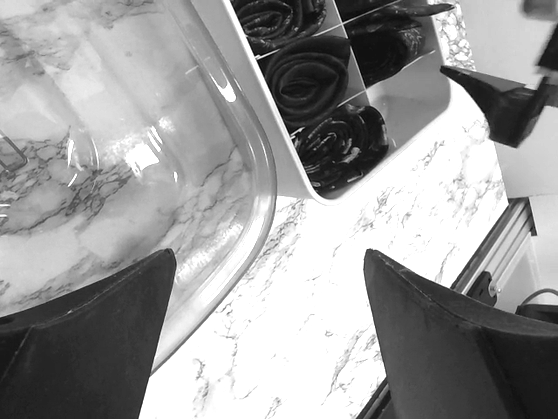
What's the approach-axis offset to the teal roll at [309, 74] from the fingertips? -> Approximately 174mm.
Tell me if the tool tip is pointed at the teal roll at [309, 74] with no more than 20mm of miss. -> No.
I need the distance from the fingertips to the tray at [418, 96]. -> Approximately 328mm.
